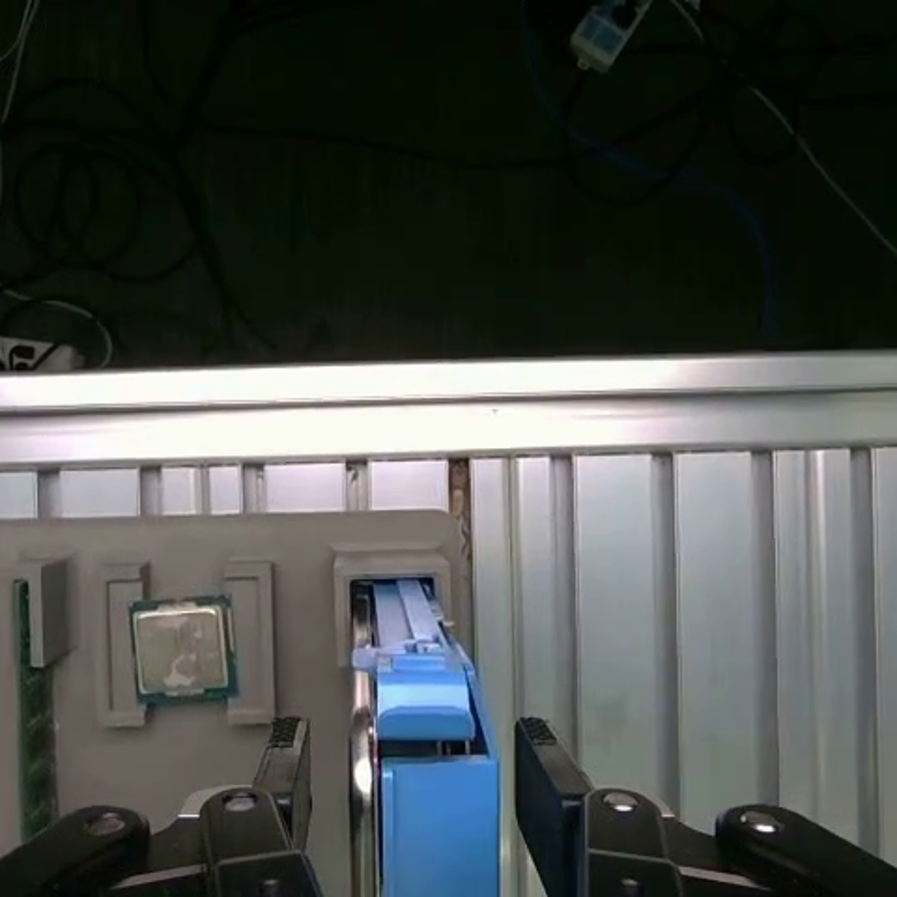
The real width of the processor chip is roughly 3.6 centimeters.
The camera's distance to the memory stick comes out to 25.9 centimeters.
Comparing the grey holder tray and the disk, the more distant object is the grey holder tray.
In this image, the depth of the processor chip is roughly 26.6 centimeters.
